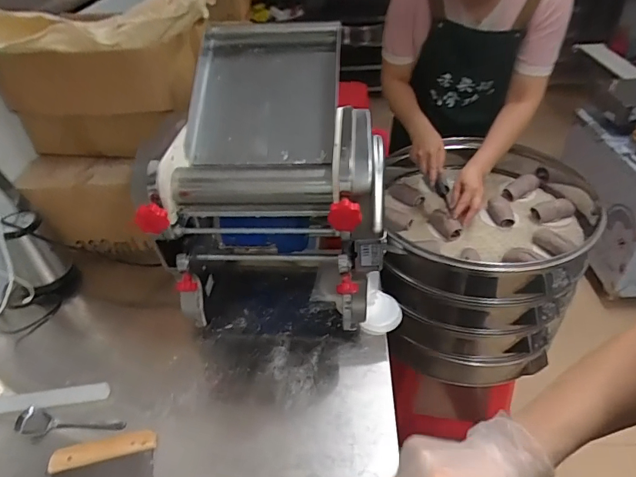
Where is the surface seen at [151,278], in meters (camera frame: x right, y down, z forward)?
(-0.389, 0.093, 1.013)

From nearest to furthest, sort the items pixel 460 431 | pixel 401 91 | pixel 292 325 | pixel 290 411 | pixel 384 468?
pixel 384 468 < pixel 290 411 < pixel 292 325 < pixel 401 91 < pixel 460 431

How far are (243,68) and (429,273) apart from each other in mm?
536

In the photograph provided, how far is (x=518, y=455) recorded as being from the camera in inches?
13.56

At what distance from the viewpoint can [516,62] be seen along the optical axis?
0.981 meters

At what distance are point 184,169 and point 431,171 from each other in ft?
1.948

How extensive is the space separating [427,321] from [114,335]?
0.813 meters

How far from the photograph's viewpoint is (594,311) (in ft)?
5.505

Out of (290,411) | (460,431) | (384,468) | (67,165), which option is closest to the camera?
(384,468)

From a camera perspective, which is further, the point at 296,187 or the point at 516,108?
the point at 516,108

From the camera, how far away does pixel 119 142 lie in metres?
0.887

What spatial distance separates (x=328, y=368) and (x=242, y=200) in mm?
329

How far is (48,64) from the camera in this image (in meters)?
0.803

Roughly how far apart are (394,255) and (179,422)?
53.0 centimetres

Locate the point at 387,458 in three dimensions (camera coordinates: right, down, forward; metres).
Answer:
(0.102, 0.321, 0.631)

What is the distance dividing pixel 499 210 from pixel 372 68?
201.5 centimetres

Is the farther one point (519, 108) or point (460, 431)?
point (460, 431)

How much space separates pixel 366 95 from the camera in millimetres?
2600

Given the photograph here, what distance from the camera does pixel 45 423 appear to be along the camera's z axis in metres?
0.690

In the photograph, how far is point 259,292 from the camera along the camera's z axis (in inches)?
35.28

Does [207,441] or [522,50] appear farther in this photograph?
[522,50]

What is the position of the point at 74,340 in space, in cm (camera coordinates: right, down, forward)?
(-54.4, 22.8, 97.0)

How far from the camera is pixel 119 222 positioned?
3.010 ft
